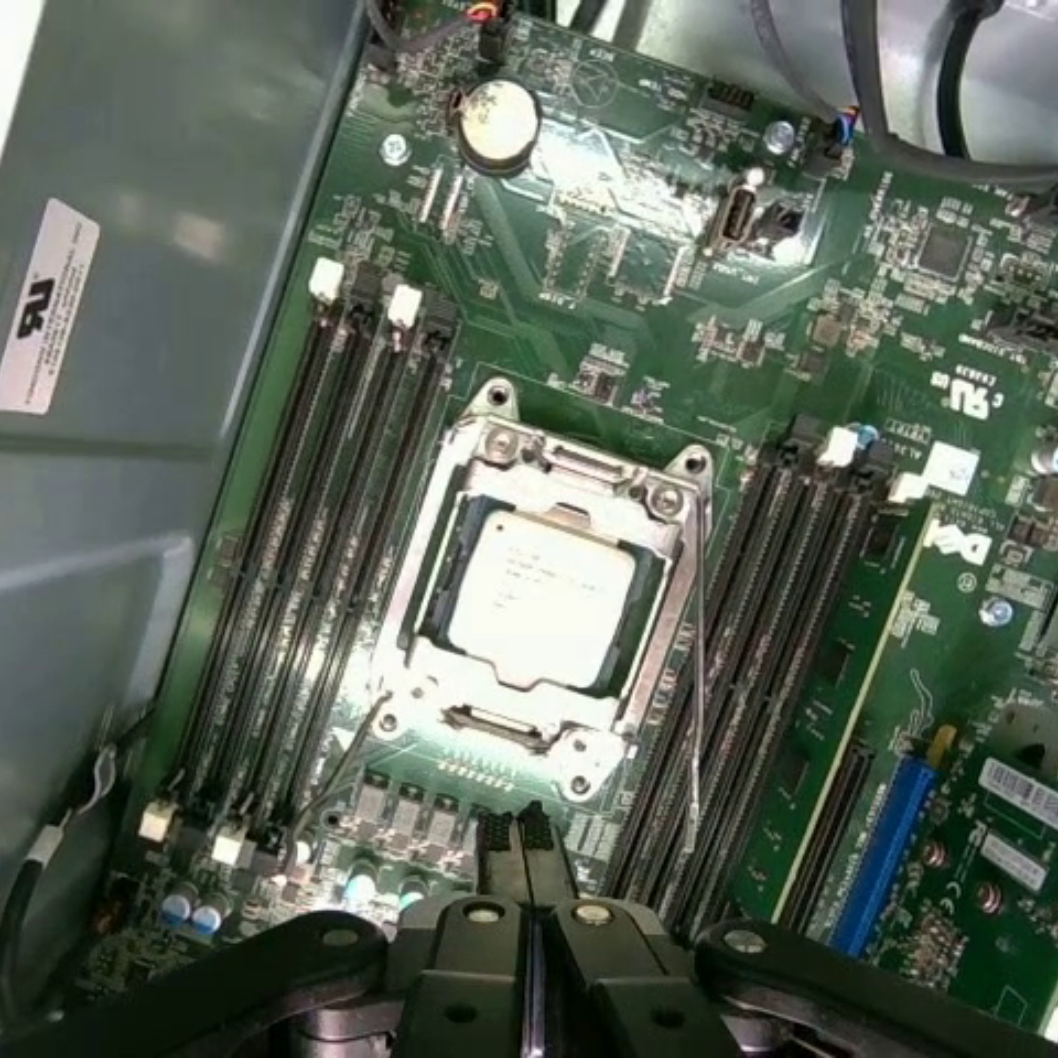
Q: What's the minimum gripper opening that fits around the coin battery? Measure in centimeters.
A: 2 cm.
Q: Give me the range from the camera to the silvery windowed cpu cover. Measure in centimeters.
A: 23 cm.
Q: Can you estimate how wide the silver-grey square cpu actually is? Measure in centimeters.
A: 4 cm.
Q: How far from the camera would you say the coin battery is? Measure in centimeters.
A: 22 cm.
